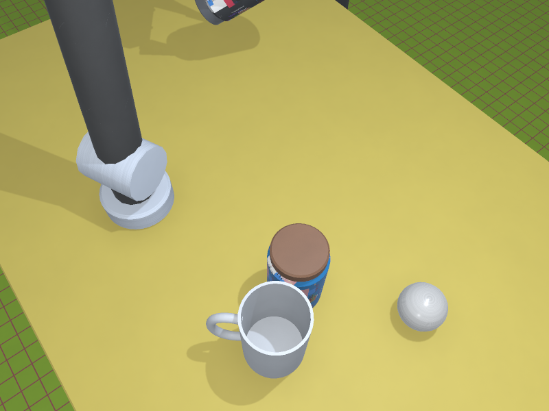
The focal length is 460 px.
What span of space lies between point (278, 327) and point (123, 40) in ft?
1.886

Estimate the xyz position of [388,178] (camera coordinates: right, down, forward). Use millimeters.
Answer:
(164, -39, 665)

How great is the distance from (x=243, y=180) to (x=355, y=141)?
18.2 centimetres

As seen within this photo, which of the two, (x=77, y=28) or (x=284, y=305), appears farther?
(x=284, y=305)

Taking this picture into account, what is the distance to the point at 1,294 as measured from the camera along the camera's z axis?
124.5 centimetres

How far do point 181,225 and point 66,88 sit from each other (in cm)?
32.9

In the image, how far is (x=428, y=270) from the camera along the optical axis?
0.593 meters

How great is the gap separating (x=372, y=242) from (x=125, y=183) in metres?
0.323

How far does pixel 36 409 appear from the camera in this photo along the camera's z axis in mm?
1101

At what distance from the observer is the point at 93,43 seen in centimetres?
40.3

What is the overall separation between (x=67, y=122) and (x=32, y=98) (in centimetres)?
8.2

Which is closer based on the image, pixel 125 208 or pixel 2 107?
pixel 125 208

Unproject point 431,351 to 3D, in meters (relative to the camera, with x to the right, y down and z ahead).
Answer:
(0.184, 0.172, 0.539)

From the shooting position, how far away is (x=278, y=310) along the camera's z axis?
1.750 ft

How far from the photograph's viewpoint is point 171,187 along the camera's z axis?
0.619 m

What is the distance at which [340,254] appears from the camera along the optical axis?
0.602 metres

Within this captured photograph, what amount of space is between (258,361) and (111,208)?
0.912 ft

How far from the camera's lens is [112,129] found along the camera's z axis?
483mm

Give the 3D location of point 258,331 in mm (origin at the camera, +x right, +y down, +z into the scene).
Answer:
(-19, 149, 544)

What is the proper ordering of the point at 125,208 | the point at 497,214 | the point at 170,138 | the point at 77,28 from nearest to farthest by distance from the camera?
the point at 77,28 → the point at 125,208 → the point at 497,214 → the point at 170,138

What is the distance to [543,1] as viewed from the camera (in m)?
1.943

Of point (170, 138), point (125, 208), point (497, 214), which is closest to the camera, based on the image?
point (125, 208)
